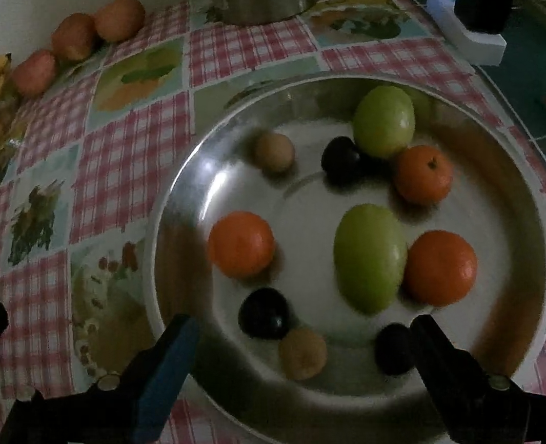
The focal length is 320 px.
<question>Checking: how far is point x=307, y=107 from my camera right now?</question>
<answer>About 0.209 m</answer>
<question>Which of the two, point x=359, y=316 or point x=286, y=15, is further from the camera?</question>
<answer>Point x=286, y=15</answer>
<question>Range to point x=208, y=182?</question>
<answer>About 0.201 m</answer>
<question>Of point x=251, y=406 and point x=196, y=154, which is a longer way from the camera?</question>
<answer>Point x=196, y=154</answer>
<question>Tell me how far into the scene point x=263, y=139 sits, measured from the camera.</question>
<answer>About 0.199 m</answer>
